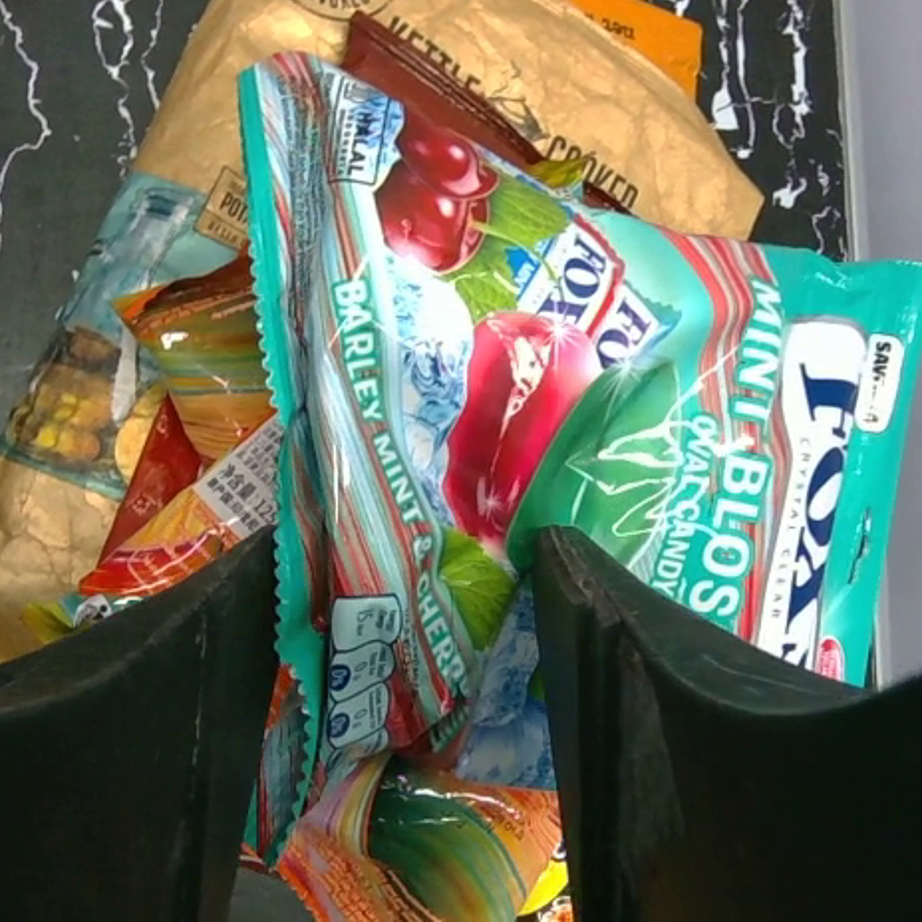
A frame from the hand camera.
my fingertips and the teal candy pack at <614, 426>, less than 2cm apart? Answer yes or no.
no

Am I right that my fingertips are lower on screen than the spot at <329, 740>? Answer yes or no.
no

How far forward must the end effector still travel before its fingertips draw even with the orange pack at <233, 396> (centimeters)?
4.7cm

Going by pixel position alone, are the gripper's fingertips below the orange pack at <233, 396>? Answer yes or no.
yes

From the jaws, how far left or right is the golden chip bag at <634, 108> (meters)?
0.075m to the right

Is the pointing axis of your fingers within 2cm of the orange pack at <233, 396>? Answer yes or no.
no

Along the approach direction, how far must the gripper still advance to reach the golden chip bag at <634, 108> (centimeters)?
18.7cm

